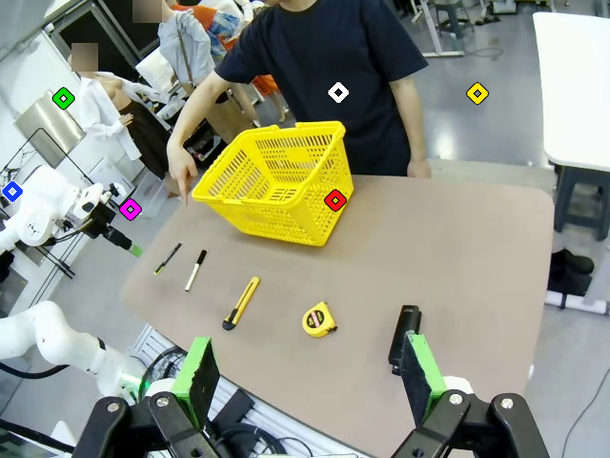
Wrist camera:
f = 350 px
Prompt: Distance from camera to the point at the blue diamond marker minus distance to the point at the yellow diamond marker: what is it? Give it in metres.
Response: 0.49 m

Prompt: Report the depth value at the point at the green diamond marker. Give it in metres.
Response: 3.12 m

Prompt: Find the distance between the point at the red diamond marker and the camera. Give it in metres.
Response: 0.78 m

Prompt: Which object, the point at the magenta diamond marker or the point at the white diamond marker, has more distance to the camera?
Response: the point at the magenta diamond marker

